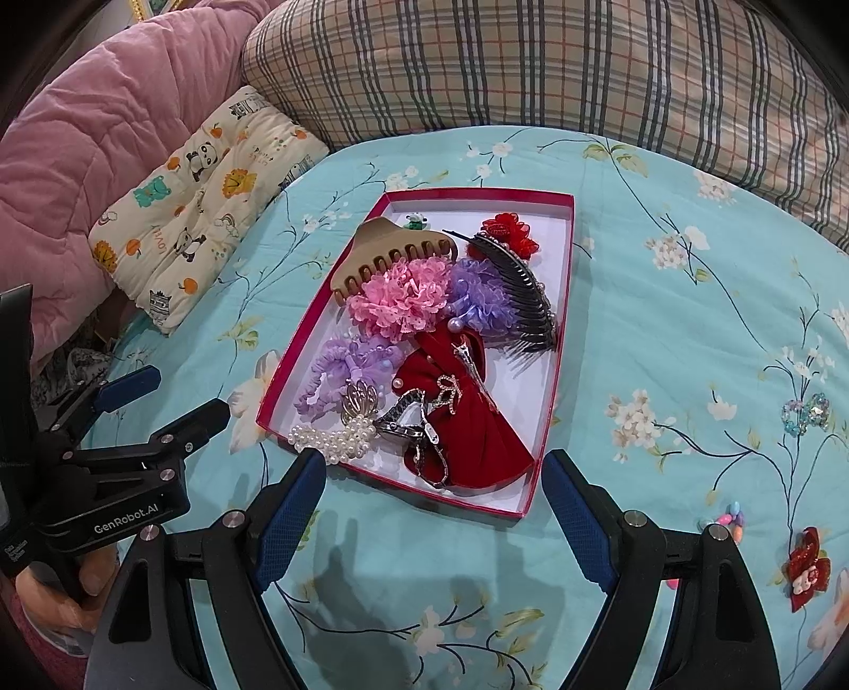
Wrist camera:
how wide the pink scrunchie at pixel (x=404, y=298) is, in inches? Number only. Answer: 3.4
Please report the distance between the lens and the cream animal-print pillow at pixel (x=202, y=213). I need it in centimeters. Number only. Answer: 40.0
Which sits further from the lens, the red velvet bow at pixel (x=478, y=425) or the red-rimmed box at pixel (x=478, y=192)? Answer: red-rimmed box
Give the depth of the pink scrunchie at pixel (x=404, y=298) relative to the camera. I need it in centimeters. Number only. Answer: 24.2
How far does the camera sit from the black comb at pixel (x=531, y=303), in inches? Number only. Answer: 8.7
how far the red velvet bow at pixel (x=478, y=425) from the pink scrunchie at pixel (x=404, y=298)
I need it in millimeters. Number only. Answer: 110
